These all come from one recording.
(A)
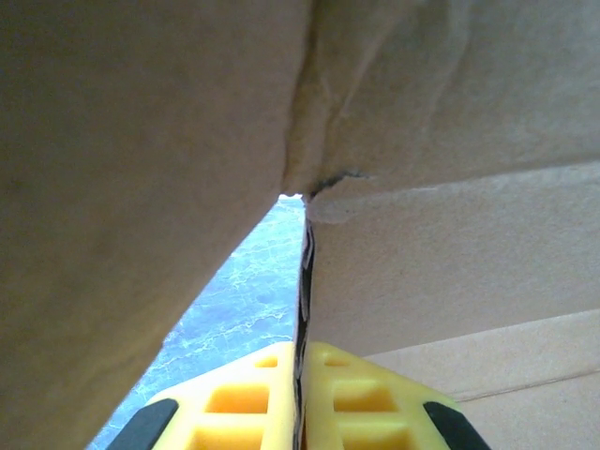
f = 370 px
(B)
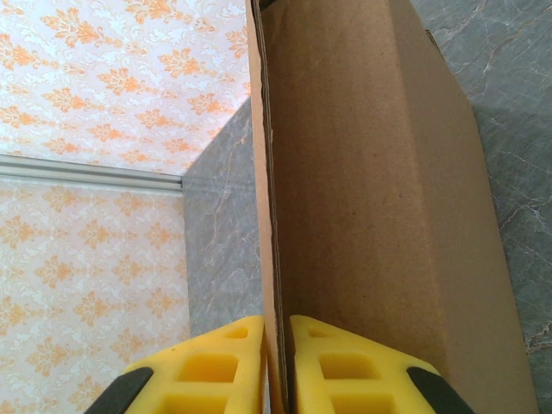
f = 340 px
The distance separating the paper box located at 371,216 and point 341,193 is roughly 12 mm.
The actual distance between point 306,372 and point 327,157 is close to 69 mm.
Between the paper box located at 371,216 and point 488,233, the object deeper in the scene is point 488,233.
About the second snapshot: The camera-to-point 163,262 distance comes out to 713 mm.
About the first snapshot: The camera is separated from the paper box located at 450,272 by 88 mm.
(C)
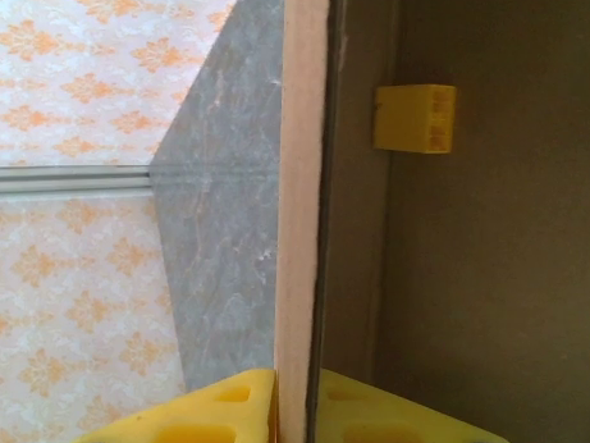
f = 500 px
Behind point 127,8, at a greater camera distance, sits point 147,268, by 299 mm.
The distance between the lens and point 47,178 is 698 mm.
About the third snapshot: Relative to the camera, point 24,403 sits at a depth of 615 mm.
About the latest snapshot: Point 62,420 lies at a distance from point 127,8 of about 500 mm.
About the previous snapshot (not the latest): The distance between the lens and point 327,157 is 112 mm.
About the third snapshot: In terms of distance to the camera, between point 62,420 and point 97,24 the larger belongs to point 62,420.
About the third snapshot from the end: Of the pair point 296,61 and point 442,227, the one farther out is point 442,227.
